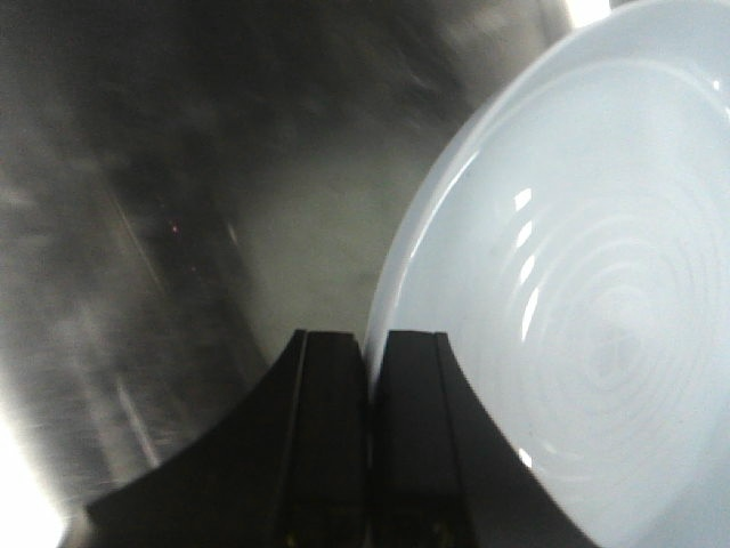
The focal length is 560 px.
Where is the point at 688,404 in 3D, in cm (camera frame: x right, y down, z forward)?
(10.1, 4.7, 17.1)

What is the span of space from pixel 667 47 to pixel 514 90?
46 millimetres

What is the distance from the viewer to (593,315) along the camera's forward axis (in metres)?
0.15

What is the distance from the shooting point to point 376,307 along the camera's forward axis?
119 mm

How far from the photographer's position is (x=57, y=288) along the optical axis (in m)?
0.21

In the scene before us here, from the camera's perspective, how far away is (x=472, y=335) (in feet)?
0.46

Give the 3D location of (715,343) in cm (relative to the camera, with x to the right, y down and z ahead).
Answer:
(11.1, 2.9, 17.3)

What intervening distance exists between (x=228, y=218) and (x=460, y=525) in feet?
0.59

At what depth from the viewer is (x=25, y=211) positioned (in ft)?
0.69

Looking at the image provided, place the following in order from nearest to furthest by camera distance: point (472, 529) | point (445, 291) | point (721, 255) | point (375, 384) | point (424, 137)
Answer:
point (472, 529) < point (375, 384) < point (445, 291) < point (721, 255) < point (424, 137)

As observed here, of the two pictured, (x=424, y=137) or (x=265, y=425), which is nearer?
(x=265, y=425)

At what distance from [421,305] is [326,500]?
0.07 m

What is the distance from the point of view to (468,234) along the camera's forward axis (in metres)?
0.14

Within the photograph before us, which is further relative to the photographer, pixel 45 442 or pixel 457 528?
pixel 45 442

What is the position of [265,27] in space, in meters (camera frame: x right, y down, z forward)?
(-0.036, -0.091, 0.235)

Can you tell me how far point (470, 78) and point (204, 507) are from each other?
0.24 m

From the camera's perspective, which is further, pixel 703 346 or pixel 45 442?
pixel 45 442

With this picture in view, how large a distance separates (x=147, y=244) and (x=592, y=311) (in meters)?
0.16

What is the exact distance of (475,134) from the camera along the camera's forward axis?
0.414ft

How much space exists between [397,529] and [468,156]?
0.278ft

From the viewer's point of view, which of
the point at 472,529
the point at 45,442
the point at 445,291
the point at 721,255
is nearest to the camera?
the point at 472,529

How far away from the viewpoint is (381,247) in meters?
0.25

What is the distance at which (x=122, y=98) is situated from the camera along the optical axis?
218mm
